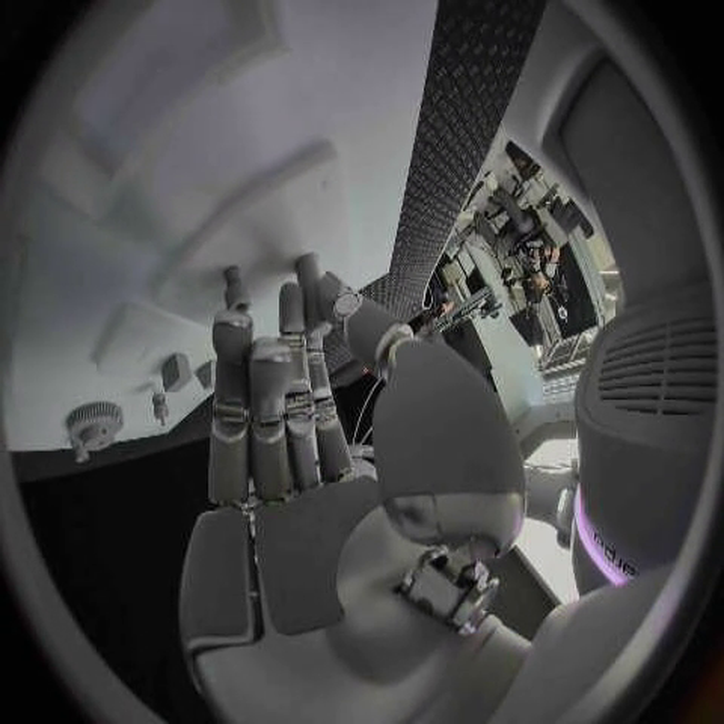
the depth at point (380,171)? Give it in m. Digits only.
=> 0.099
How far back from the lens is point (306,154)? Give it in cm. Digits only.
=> 7.0
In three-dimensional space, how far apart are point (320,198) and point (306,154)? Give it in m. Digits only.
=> 0.025
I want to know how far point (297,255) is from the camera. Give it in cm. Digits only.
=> 12.3
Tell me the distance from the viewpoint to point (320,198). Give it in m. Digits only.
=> 0.094
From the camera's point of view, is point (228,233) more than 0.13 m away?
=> nope
